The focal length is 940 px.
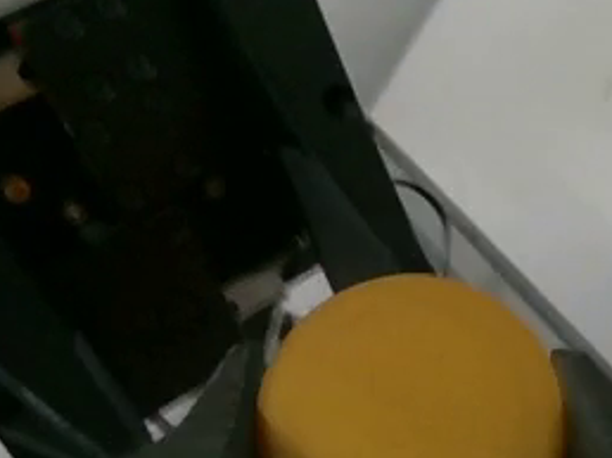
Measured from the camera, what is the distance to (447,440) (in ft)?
0.365

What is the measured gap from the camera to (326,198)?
20.9 cm

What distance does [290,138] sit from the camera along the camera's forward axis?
0.209 m

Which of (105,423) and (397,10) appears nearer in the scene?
(105,423)

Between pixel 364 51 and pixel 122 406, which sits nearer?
pixel 122 406

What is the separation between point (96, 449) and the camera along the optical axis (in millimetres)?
184

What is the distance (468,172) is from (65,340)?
460 millimetres

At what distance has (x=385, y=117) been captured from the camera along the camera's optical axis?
748 millimetres

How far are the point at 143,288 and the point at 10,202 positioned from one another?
0.036 meters

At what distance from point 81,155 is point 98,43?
2.5 cm

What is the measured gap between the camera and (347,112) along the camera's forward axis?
0.210 m

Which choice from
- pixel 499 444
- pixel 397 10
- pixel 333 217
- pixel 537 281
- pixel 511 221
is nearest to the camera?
pixel 499 444

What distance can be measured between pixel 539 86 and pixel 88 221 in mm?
423

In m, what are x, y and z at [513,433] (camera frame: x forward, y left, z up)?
(0.110, -0.025, -0.025)

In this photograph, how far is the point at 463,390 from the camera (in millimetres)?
114

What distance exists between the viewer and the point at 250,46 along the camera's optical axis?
20.5 cm

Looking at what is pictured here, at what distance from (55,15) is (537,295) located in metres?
0.361

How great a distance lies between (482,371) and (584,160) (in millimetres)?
428

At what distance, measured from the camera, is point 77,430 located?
7.22 inches

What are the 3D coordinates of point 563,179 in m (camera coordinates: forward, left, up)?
(0.525, -0.149, 0.029)

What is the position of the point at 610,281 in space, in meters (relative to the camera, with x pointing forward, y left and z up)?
(0.461, -0.155, -0.027)

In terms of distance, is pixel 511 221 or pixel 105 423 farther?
pixel 511 221

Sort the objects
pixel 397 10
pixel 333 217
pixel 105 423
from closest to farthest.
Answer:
pixel 105 423
pixel 333 217
pixel 397 10
